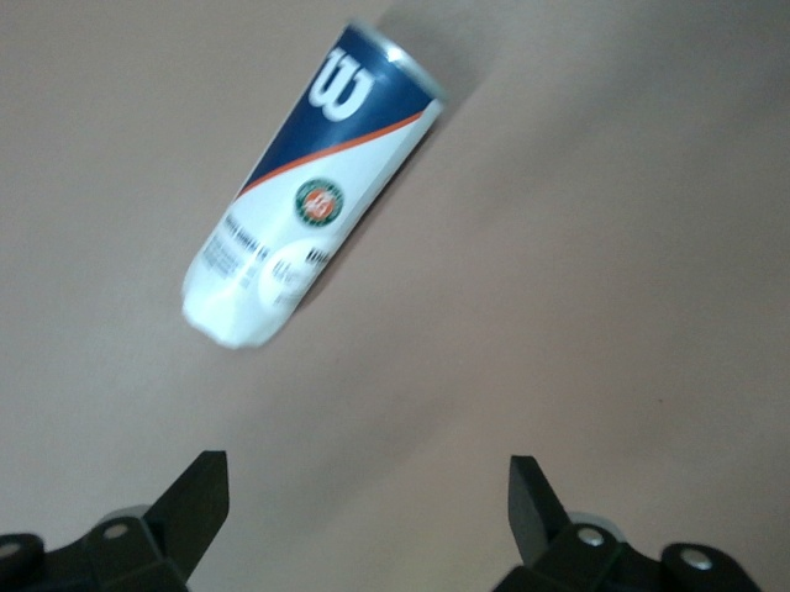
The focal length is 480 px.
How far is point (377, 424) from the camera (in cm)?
40.8
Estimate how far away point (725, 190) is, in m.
0.336
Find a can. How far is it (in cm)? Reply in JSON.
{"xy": [365, 110], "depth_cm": 26.0}
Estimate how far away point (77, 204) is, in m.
0.356
